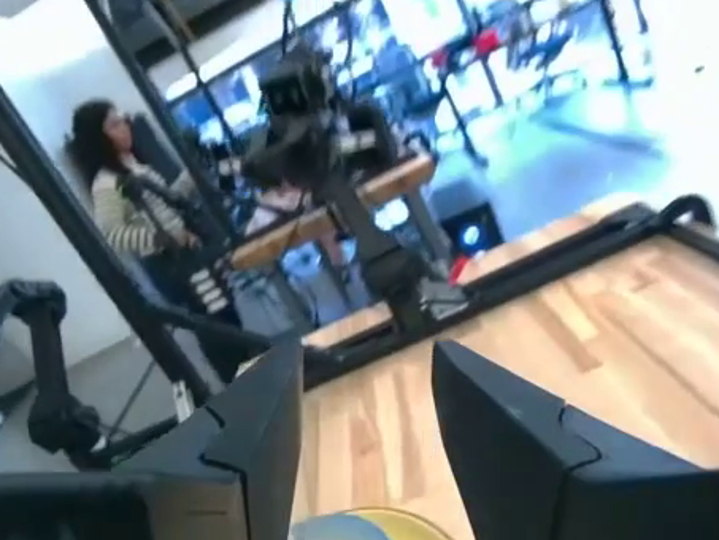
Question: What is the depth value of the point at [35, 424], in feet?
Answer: 2.7

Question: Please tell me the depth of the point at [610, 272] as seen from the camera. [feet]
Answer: 2.4

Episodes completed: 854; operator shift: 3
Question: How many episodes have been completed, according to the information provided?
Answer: 854 episodes

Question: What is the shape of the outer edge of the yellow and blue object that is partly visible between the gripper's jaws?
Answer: Its visible outer edge is curved, like part of a circle.

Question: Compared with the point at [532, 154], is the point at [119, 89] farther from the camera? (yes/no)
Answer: No

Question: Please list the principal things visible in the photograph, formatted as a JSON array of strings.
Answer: ["gripper jaws", "wooden tabletop", "robot arms", "black metal frame", "person", "windows", "partly visible round object"]

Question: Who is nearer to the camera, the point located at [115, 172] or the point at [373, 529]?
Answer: point at [373, 529]

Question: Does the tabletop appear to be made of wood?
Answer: Yes, it does.

